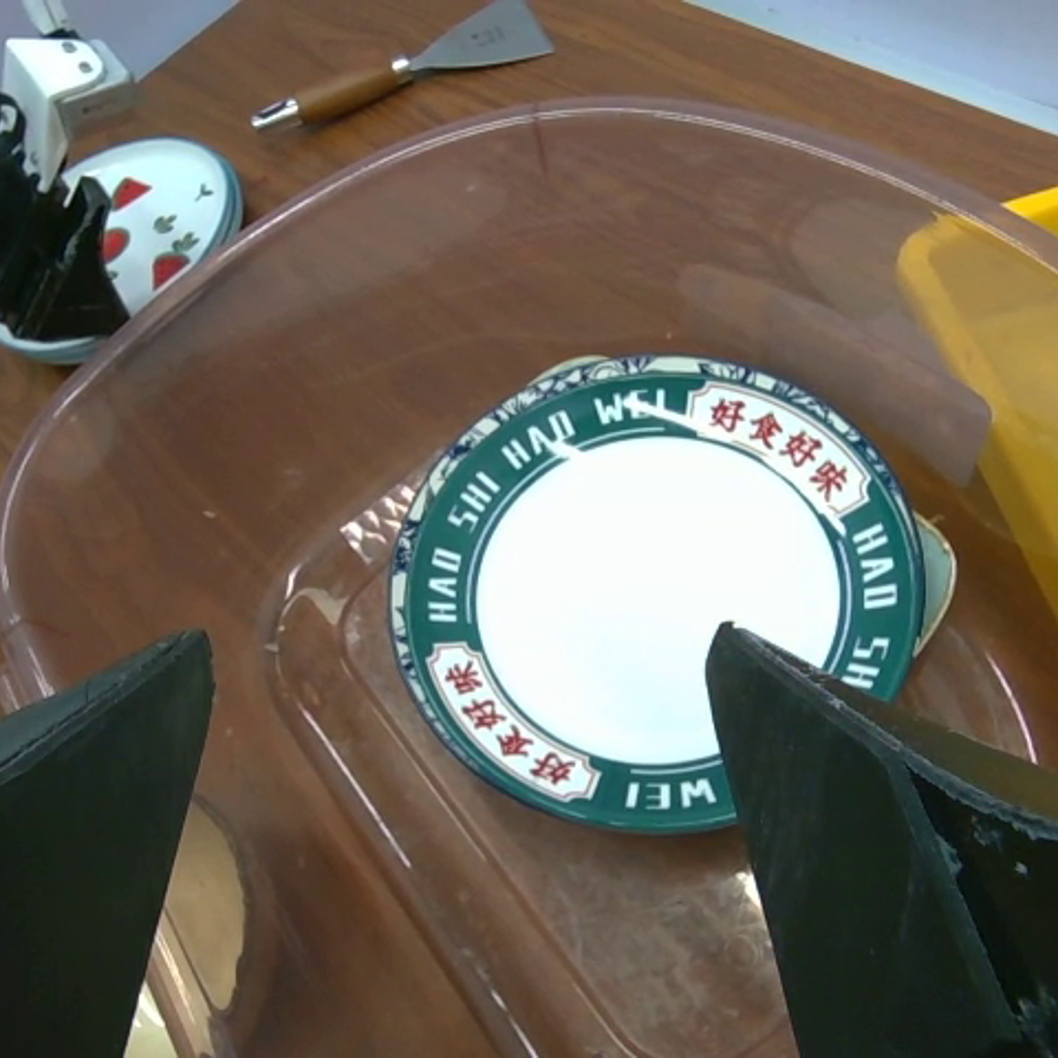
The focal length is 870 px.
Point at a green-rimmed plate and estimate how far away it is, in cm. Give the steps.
Location: (646, 501)
Edge pixels: (445, 744), (854, 429)
Size in the image = sqrt((854 - 445)^2 + (744 - 429)^2) = 516 px
Actual size: about 20.9 cm
Distance = focal length * actual size / size in the image = 870 * 20.9 / 516 = 35.2 cm
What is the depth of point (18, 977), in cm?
8.6
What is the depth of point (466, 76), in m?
0.628
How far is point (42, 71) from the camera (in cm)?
42.2
